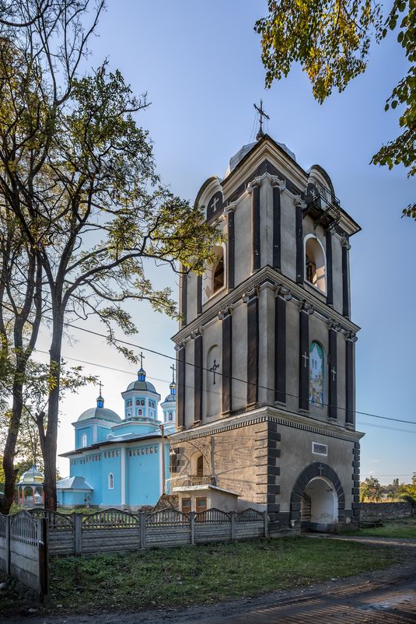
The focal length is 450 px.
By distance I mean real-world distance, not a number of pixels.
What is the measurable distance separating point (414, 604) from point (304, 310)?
1379 centimetres

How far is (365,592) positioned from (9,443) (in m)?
10.0

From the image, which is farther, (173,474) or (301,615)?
(173,474)

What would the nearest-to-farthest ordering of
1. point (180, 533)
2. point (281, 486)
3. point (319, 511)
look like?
point (180, 533) < point (281, 486) < point (319, 511)

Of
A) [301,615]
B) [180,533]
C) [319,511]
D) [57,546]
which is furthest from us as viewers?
[319,511]

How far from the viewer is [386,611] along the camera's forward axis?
688cm

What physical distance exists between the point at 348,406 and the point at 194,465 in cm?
836

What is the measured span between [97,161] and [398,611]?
12.1 metres

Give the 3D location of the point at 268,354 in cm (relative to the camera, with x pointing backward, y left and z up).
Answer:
(-1787, -243, -170)

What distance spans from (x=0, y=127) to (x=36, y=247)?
3.10 m

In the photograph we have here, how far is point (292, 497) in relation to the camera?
17.5 metres

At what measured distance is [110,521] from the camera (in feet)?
38.4

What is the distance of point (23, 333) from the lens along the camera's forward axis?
1674 cm

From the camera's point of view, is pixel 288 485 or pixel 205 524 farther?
pixel 288 485

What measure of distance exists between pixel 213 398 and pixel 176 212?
10.2 m

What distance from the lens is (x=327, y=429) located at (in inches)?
794

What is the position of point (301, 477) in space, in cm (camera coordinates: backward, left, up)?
(-1811, -380, -671)

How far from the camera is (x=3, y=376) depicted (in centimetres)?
1094

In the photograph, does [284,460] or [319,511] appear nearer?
[284,460]

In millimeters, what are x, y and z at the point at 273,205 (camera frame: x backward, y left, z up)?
(-19951, -2928, 4754)

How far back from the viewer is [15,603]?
24.3 feet

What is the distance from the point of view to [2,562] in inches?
376

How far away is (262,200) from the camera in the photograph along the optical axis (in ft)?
65.3
